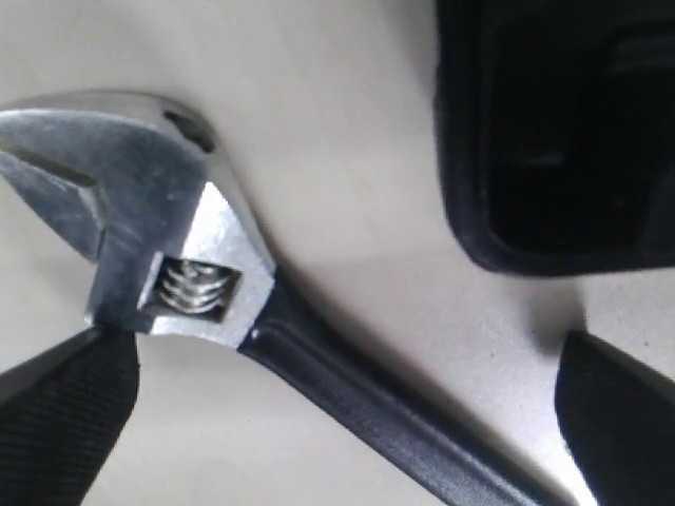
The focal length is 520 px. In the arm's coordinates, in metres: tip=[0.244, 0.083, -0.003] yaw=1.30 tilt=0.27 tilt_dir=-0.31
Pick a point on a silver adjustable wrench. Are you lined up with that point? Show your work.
Silver adjustable wrench: pixel (158, 242)
Spot straight below the gripper: (343, 374)
Offset right in the image ≈ -0.037 m
Offset up in the image ≈ 0.036 m
Image right, in the arm's axes = (cos(yaw), sin(yaw)) = (cos(1.30), sin(1.30)) = (0.267, 0.964)
Image up, in the arm's axes = (-sin(yaw), cos(yaw)) = (-0.964, 0.267)
Move = offset right × image right + offset up × image up = -0.037 × (0.267, 0.964) + 0.036 × (-0.964, 0.267) = (-0.045, -0.026) m
Goal = tip + move = (0.244, 0.083) + (-0.045, -0.026) = (0.199, 0.057) m
Length of the move = √((-0.045)² + (-0.026)²) = 0.052 m
Lined up (within 0.02 m)? 0.052 ≥ 0.02, so no
